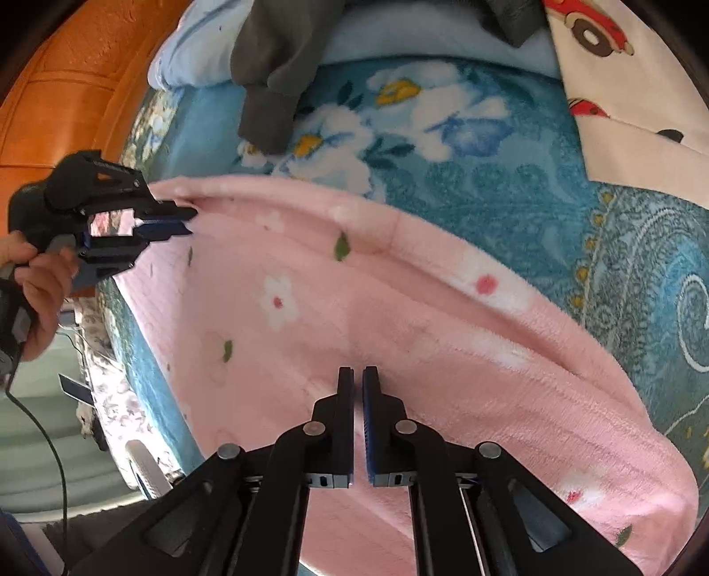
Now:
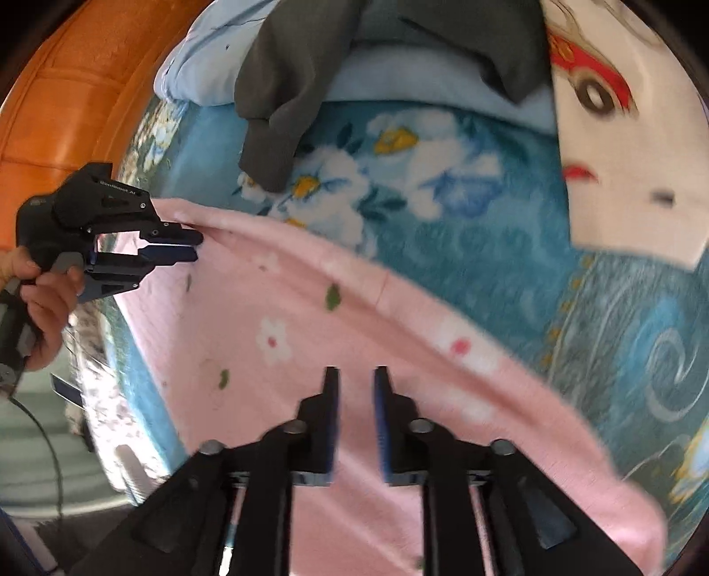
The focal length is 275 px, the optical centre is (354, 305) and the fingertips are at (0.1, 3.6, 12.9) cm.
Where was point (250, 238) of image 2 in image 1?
[251, 199]
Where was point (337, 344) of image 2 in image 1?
[348, 295]
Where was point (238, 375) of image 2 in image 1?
[242, 344]
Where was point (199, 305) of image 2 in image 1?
[201, 278]
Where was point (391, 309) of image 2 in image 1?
[406, 250]
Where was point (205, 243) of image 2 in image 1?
[204, 215]
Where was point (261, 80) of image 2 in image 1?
[256, 48]
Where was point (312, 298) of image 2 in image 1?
[319, 250]
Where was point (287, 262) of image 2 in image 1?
[291, 216]
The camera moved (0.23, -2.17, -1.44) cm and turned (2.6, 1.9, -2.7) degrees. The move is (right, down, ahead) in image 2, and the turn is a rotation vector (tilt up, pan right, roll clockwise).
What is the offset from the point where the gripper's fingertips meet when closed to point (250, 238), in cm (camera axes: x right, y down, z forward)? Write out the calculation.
Match in image 1: (251, 199)
Lens distortion: too large to triangulate
Depth ≈ 19.5 cm
Right of the camera ≈ -8.0 cm
Down from the camera ≈ -5.2 cm
Offset = (right, down, depth) - fingertips = (-8.0, -5.2, 19.5) - (0.1, 3.6, 12.9) = (-8.1, -8.8, 6.6) cm
Between the fingers? no
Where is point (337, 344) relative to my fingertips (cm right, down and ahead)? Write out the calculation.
Match in image 1: (348, 295)
Lens distortion: small
Corrected for the turn = (348, 295) rotated by (-2.6, -1.9, 2.7) degrees = (339, 307)
Parallax in y = 307 - 344 = -37 px
Pixels from centre = 307 - 305 = 2 px
Depth = (focal length * move down - pixels from centre * move ahead) / parallax = (275 * (-2.17) - 2 * (-1.44)) / (-37) = (-596.75 - (-2.88)) / (-37) = -593.87 / (-37) = 16.1 cm
Right of the camera = (x - centre x) * depth / focal length = (337 - 354) * 16.1 / 275 = -1.0 cm
Down from the camera = (y - centre y) * depth / focal length = (344 - 305) * 16.1 / 275 = 2.3 cm
Offset = (right, down, depth) - fingertips = (-1.0, 2.3, 16.1) - (0.1, 3.6, 12.9) = (-1.1, -1.3, 3.2) cm
Between the fingers? no
